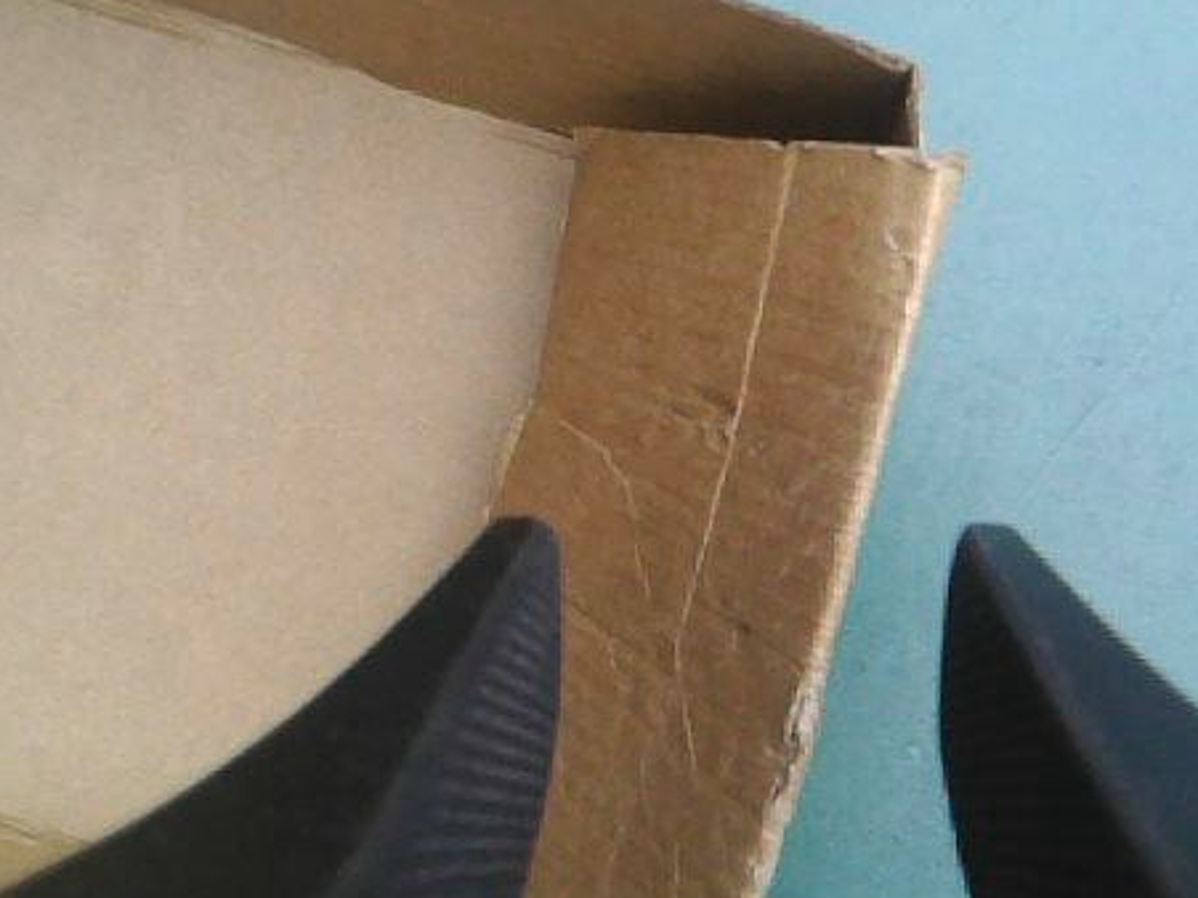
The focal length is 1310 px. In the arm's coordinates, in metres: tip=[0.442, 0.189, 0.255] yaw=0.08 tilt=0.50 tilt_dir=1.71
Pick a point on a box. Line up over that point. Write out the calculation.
Box: at (349, 213)
Going straight down, the gripper lands at: (765, 520)
Offset right in the image ≈ -0.090 m
Offset up in the image ≈ 0.064 m
Image right, in the arm's axes = (cos(yaw), sin(yaw)) = (cos(0.08), sin(0.08)) = (0.997, 0.080)
Image up, in the arm's axes = (-sin(yaw), cos(yaw)) = (-0.080, 0.997)
Move = offset right × image right + offset up × image up = -0.090 × (0.997, 0.080) + 0.064 × (-0.080, 0.997) = (-0.095, 0.057) m
New position = tip + move = (0.442, 0.189) + (-0.095, 0.057) = (0.347, 0.246) m
Distance to move = √((-0.095)² + 0.057²) = 0.111 m
Lined up before the move (within 0.02 m)? 0.111 ≥ 0.02, so no
